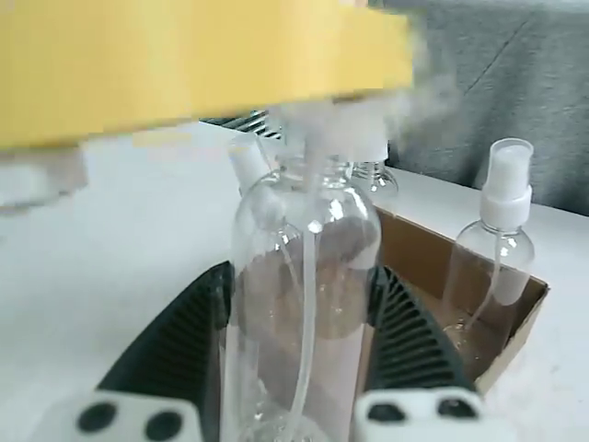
Q1. Let me know the depth of the bottle @ (304, 250).
A1. 0.116m.

Q2. Which is at a greater distance from the camera, the surface at (484, 107) or the surface at (139, 264)?
A2. The surface at (484, 107).

Q3. Distance of the surface at (267, 328) from the lens?
A3. 0.126m.

Q4. Which of the surface at (506, 253) or the surface at (479, 159) is the shorter distance from the camera?
A4. The surface at (506, 253).

Q5. Distance of the surface at (467, 61) from the lens?
A5. 0.411m.

Q6. what is distance of the surface at (494, 87) to the camera
A6. 0.409m.

Q7. I want to know how far the surface at (467, 61) is from the bottle @ (304, 250).
A7. 0.375m.

Q8. What is the Euclidean distance between the surface at (484, 107) and the surface at (479, 159)?
A8. 0.062m.

